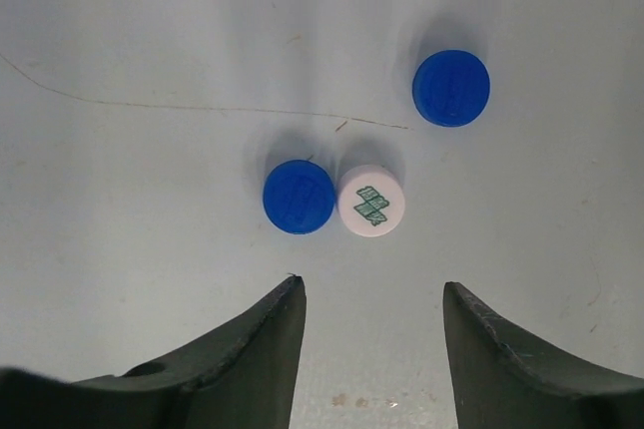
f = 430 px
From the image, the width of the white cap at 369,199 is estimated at 3 cm.
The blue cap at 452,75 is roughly 3 cm across.
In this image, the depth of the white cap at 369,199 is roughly 18 cm.
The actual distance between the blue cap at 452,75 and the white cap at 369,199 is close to 6 cm.
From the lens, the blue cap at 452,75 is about 17 cm away.
